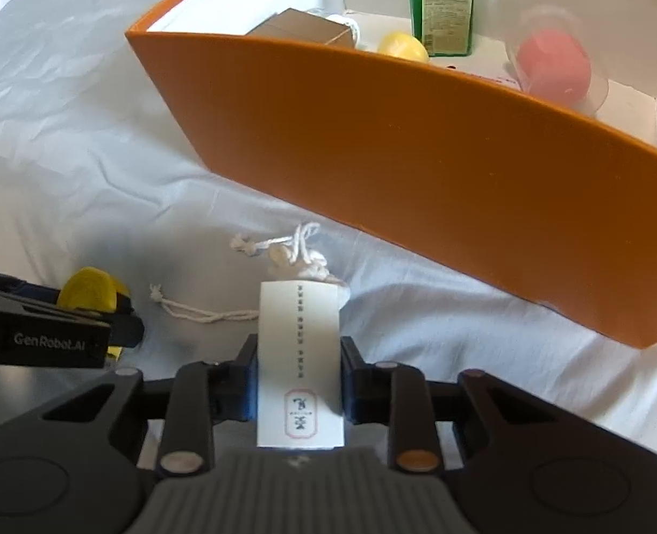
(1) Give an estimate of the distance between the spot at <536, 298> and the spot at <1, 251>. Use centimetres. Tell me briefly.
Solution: Approximately 38.4 centimetres.
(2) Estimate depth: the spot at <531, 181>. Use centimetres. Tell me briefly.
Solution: Close to 11.5 centimetres.
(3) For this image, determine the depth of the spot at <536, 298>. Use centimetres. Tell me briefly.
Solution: 17.4 centimetres or so.
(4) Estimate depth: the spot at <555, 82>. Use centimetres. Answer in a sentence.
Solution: Its depth is about 20.3 centimetres.
